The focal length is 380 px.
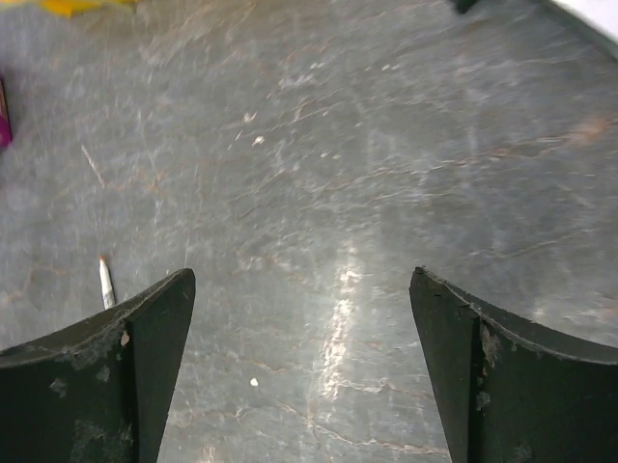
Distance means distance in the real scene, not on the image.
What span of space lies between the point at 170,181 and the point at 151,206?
0.04 metres

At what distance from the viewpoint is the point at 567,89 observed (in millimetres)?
221

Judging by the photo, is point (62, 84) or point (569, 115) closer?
point (569, 115)

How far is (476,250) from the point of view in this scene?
0.785 feet

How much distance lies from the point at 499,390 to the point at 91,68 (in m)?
0.52

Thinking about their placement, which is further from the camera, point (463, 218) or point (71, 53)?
point (71, 53)

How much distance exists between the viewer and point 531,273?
8.85 inches

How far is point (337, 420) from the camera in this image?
10.85 inches

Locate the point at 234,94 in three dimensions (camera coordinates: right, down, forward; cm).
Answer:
(-6.6, -12.4, 33.8)

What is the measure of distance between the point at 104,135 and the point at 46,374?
0.42m

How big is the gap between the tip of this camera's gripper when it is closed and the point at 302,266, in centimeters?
14.7

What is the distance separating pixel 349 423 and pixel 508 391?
0.721ft

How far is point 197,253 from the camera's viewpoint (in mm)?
348

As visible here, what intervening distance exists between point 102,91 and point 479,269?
435mm

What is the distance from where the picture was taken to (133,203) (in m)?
0.39

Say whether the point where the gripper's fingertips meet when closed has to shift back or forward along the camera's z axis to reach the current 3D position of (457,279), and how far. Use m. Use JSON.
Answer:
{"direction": "forward", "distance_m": 0.094}

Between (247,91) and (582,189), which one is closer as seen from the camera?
(582,189)

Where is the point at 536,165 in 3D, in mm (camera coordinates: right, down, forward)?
(139, -40, 226)

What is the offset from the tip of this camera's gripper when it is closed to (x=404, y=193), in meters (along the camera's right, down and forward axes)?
(0.070, -0.045, 0.113)

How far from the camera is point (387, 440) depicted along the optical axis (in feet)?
0.85

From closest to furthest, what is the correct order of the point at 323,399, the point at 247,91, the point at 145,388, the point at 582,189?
1. the point at 145,388
2. the point at 582,189
3. the point at 323,399
4. the point at 247,91

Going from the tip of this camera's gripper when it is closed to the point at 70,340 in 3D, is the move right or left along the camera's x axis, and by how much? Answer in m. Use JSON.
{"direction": "left", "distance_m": 0.053}

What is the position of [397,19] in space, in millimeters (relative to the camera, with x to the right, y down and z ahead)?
(65, -154, 272)

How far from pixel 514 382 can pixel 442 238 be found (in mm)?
180

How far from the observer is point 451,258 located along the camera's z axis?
0.808 ft

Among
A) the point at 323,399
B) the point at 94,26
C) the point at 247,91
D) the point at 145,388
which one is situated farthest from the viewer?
the point at 94,26

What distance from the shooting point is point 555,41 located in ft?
0.74
